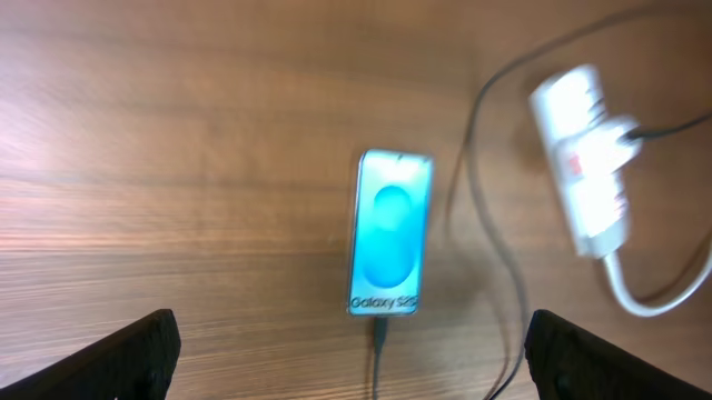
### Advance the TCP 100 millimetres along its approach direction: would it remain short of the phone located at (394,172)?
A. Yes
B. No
A. Yes

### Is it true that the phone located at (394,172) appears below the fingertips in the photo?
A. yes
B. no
B. no

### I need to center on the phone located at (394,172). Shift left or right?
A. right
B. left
A. right

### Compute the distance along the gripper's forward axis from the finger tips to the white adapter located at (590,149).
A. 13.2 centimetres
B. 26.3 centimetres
B. 26.3 centimetres

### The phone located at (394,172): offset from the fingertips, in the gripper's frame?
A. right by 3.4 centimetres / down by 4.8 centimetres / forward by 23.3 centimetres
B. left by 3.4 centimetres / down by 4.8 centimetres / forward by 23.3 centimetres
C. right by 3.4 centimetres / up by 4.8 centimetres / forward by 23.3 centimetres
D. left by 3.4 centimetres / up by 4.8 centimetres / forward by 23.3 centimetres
A. right by 3.4 centimetres / down by 4.8 centimetres / forward by 23.3 centimetres

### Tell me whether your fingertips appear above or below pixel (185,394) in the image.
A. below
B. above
B. above

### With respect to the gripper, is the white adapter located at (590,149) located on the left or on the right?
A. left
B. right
B. right

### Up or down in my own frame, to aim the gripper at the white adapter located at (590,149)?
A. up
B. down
B. down

